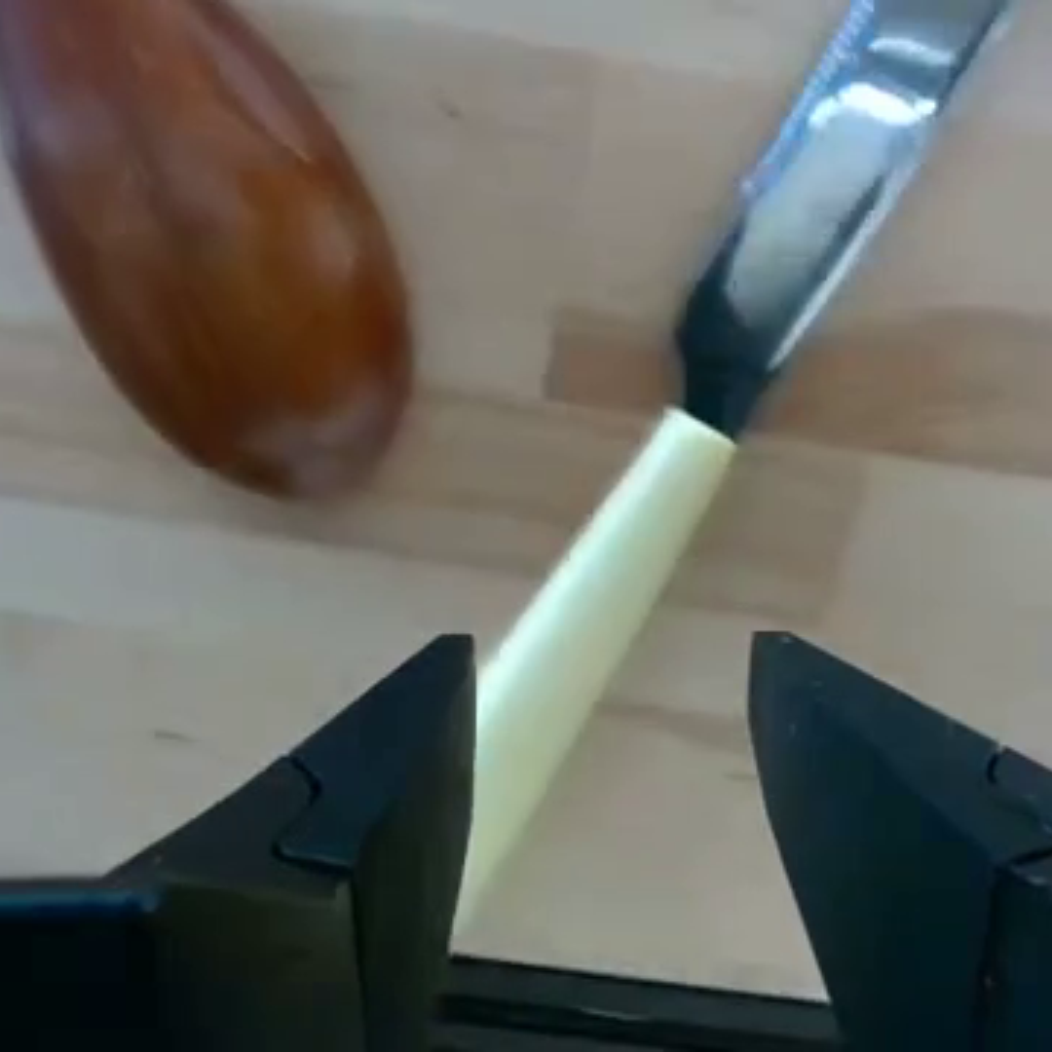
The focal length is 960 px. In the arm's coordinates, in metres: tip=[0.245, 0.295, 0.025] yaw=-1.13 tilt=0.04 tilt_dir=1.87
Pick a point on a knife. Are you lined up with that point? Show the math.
Knife: at (708, 413)
Spot straight below the gripper: (625, 597)
Error right in the image ≈ 0.011 m
Error up in the image ≈ 0.025 m
Image right, in the arm's axes = (cos(yaw), sin(yaw)) = (cos(-1.13), sin(-1.13)) = (0.427, -0.904)
Image up, in the arm's axes = (-sin(yaw), cos(yaw)) = (0.904, 0.427)
Move = error right * image right + error up * image up = 0.011 * (0.427, -0.904) + 0.025 * (0.904, 0.427) = (0.027, 0.001) m
New position = tip + move = (0.245, 0.295) + (0.027, 0.001) = (0.272, 0.296) m
Length of the move = sqrt(0.027^2 + 0.001^2) = 0.027 m
Lined up (within 0.02 m)? 0.027 >= 0.02, so no
